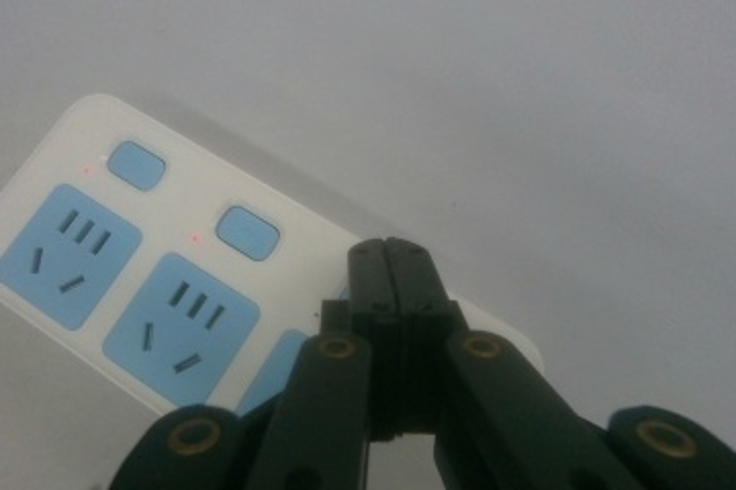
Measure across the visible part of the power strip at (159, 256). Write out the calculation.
Actual span ≈ 6.9 cm
Opposite edges: (90, 364), (222, 160)
Span in pixels = √((222 - 90)² + (364 - 160)²) = 243 px
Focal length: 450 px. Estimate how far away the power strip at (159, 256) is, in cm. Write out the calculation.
Distance from the camera = focal length · actual span / span in pixels = 450 · 6.9 / 243 = 12.8 cm
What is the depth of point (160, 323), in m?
0.12
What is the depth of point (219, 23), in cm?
18.0
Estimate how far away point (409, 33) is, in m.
0.18
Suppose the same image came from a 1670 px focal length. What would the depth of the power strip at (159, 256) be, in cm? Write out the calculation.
Distance from the camera = focal length · actual span / span in pixels = 1670 · 6.9 / 243 = 47.4 cm
